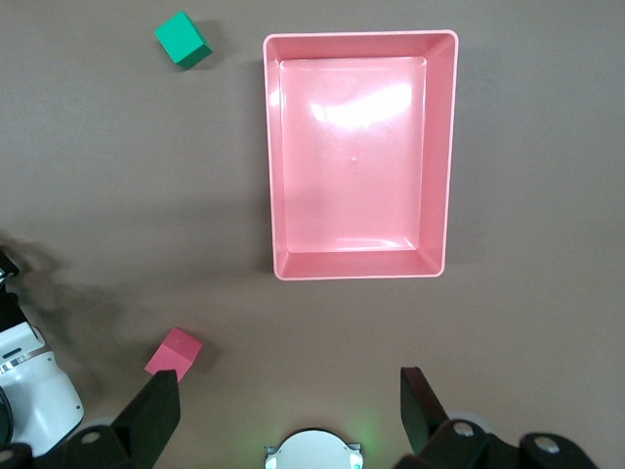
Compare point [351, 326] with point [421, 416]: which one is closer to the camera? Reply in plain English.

Point [351, 326] and point [421, 416] differ in depth, and the closer of them is point [421, 416].

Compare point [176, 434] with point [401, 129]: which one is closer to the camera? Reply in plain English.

Point [176, 434] and point [401, 129] differ in depth, and the closer of them is point [401, 129].

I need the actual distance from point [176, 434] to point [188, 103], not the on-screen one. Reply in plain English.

In the real scene, point [176, 434] and point [188, 103] are separated by 61.0 centimetres, point to point.

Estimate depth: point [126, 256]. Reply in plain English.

The depth of point [126, 256] is 63.4 centimetres.

